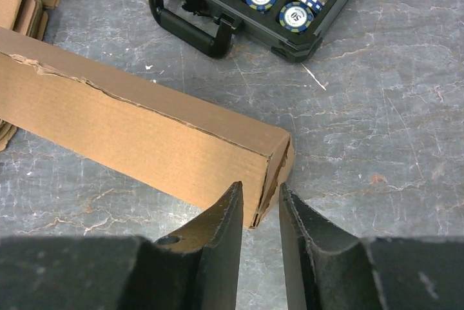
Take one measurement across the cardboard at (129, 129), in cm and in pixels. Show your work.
Actual size ~ 7.1 cm
Edges: (115, 169), (147, 80)
Size in the image = sqrt((147 - 115)**2 + (169 - 80)**2) = 95 px
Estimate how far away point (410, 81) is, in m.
0.36
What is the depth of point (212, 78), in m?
0.39
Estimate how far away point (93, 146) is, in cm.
20.0
